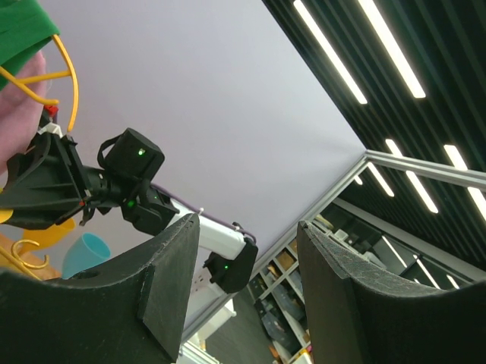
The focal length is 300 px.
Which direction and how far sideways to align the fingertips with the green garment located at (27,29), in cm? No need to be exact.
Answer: Left 25 centimeters.
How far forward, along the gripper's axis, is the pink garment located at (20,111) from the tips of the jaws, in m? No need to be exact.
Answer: About 0.22 meters.
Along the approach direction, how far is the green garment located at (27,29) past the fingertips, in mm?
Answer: About 255 millimeters.
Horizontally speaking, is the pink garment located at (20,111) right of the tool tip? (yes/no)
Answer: No.
